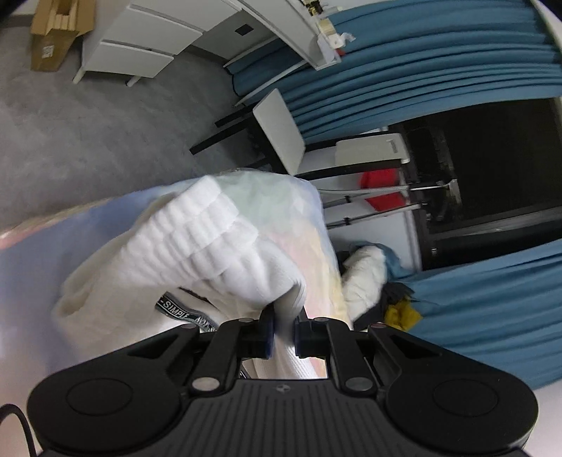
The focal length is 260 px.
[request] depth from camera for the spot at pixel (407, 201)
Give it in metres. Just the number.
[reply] 1.523
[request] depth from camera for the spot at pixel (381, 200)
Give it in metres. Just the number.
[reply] 1.591
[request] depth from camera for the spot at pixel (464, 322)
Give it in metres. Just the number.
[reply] 1.577
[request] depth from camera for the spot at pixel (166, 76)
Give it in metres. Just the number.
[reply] 1.130
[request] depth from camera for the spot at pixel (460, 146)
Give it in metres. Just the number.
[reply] 1.529
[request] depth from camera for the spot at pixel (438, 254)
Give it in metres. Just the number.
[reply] 1.792
